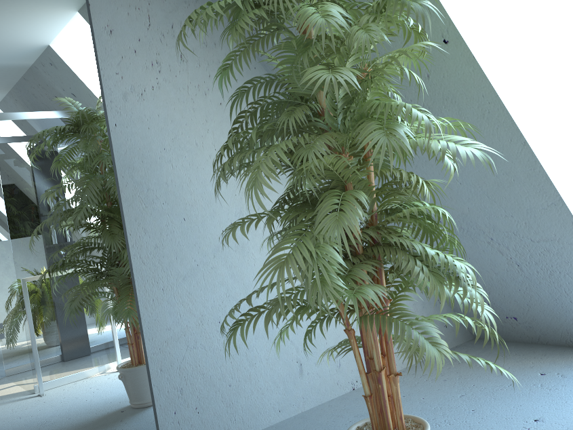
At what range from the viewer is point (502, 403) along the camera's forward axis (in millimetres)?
2792

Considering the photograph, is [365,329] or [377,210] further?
[377,210]

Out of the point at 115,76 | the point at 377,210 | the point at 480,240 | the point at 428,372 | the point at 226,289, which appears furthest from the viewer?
the point at 428,372

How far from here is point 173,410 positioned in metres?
2.70

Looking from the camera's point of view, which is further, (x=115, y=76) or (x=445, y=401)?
(x=445, y=401)

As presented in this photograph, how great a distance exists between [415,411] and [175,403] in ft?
3.68

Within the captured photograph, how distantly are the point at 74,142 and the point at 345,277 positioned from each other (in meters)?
1.41

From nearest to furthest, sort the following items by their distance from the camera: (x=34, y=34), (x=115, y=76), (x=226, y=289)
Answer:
(x=34, y=34) → (x=115, y=76) → (x=226, y=289)

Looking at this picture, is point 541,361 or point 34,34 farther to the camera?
point 541,361

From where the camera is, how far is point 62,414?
2.44 meters

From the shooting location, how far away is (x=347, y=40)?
5.95ft

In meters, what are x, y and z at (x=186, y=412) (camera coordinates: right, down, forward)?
(-0.46, 0.90, 2.74)

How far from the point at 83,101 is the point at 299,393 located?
1.78m

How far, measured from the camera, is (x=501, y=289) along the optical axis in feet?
11.3

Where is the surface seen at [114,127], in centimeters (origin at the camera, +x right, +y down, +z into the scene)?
(-76, -39, 265)

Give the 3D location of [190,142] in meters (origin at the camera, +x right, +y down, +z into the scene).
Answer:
(-0.46, -0.35, 2.87)

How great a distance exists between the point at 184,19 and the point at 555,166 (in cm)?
186

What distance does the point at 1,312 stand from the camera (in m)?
2.33

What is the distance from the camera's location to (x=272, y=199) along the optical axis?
313 centimetres

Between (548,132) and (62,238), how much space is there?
7.06 feet

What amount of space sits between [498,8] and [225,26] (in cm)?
132

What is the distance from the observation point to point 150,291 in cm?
269

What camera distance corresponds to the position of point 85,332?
2.52 meters
